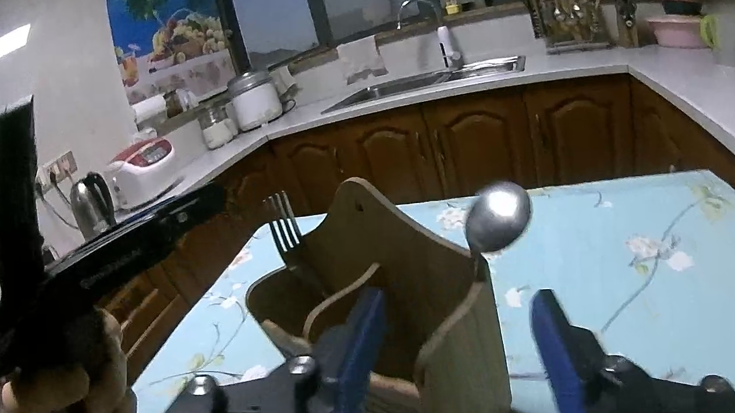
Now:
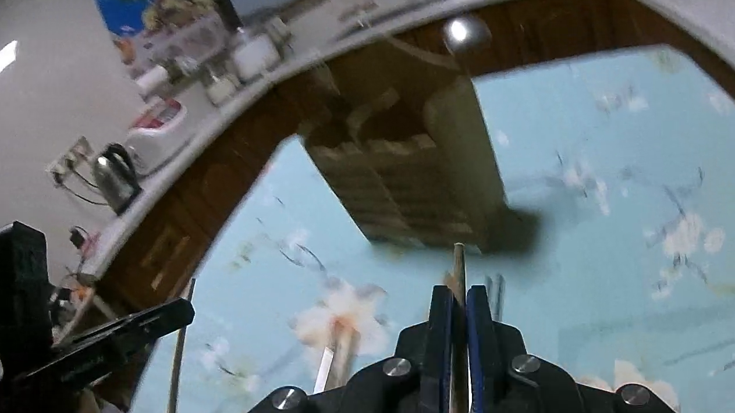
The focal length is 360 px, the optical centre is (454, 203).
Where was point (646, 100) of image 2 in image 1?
[690, 257]
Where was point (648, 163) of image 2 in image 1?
[692, 361]
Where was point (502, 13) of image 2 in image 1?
[517, 98]
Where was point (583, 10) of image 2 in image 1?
[604, 104]
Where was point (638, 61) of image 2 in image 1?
[679, 194]
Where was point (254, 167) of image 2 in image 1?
[237, 227]
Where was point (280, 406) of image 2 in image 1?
on the gripper
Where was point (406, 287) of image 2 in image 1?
out of view
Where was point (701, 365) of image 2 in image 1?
out of view
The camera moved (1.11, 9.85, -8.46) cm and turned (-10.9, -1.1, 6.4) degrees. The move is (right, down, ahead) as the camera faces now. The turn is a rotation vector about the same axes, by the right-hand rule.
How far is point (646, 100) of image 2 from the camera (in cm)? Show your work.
Same point in image 1: (690, 257)
Lens distortion: too large to triangulate
Depth by eye ≈ 39.4 cm
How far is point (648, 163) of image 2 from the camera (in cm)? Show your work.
Same point in image 1: (692, 361)
Lens distortion: too large to triangulate
Depth by eye ≈ 31.5 cm
